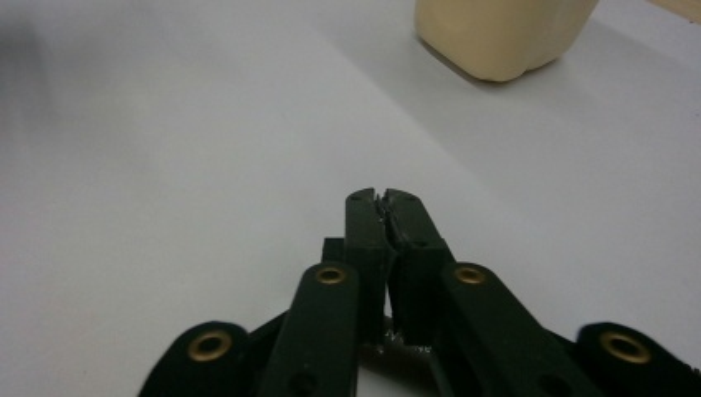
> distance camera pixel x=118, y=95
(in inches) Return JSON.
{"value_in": 8.4}
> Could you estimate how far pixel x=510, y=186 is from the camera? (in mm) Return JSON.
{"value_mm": 175}
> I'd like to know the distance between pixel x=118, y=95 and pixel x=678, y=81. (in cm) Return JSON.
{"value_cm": 34.2}
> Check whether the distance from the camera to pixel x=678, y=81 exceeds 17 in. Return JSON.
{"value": false}
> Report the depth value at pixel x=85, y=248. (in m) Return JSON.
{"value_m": 0.155}
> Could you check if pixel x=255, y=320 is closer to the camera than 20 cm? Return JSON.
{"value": true}
